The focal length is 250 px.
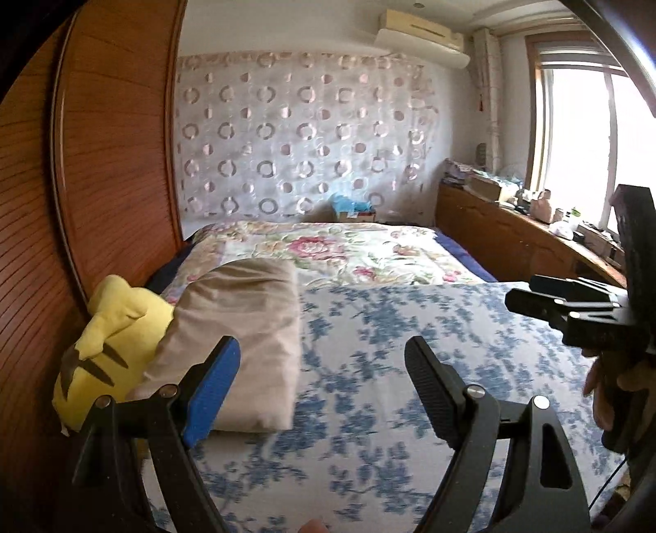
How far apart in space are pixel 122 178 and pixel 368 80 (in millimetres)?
1872

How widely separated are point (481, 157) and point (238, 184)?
2193 millimetres

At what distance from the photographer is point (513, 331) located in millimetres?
301

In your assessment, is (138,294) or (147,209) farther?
(147,209)

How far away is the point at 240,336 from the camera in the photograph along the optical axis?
0.770 ft

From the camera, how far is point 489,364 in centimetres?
25.0

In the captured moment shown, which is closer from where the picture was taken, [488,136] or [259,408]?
[259,408]

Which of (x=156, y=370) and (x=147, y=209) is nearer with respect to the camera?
(x=156, y=370)

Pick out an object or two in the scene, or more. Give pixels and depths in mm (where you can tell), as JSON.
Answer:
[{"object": "blue-flowered sheet", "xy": [377, 342], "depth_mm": 292}, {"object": "folded beige garment", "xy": [242, 328], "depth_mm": 246}, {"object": "wooden headboard", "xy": [62, 184]}, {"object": "yellow plush toy", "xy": [111, 340], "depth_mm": 339}]

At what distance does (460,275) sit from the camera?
3.296ft

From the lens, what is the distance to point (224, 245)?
1.106m

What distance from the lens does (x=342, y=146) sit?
6.025ft

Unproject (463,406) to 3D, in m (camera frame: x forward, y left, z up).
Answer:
(0.065, -0.046, -0.042)

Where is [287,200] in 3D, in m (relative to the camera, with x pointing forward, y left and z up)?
(1.990, 0.275, 0.616)

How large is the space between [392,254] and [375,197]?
1.066 m

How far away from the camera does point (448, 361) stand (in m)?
0.260

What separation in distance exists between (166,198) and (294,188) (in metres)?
1.164

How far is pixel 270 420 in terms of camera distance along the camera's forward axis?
0.175 metres
